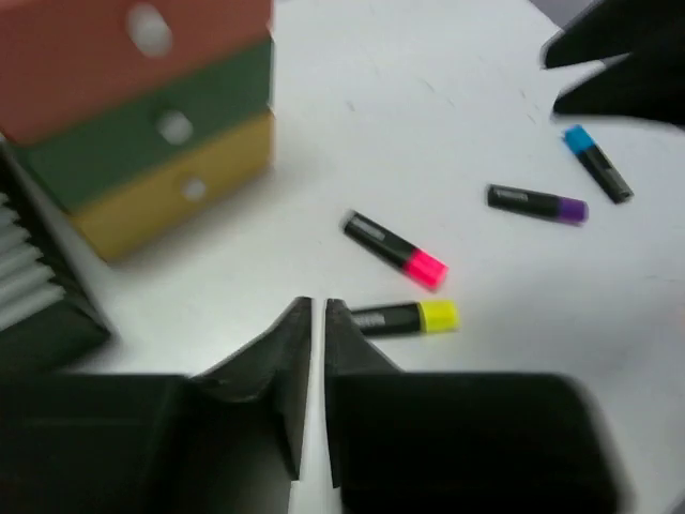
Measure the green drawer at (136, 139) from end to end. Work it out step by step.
Real span ~ 17.9 cm
Endpoints: (38, 182), (269, 82)
Span in the image = sqrt((269 - 38)**2 + (182 - 82)**2) = 252 px
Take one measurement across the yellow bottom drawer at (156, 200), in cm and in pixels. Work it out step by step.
Real span ~ 18.0 cm
Endpoints: (87, 240), (271, 136)
Span in the image = sqrt((271 - 87)**2 + (240 - 136)**2) = 211 px
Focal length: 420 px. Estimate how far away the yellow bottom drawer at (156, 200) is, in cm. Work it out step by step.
Distance = focal length * real span / span in the image = 420 * 18.0 / 211 = 35.8 cm
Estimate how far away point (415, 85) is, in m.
0.516
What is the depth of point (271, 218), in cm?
40.1
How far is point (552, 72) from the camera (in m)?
0.568
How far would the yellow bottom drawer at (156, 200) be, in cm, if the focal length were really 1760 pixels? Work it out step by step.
Distance = focal length * real span / span in the image = 1760 * 18.0 / 211 = 150.1 cm
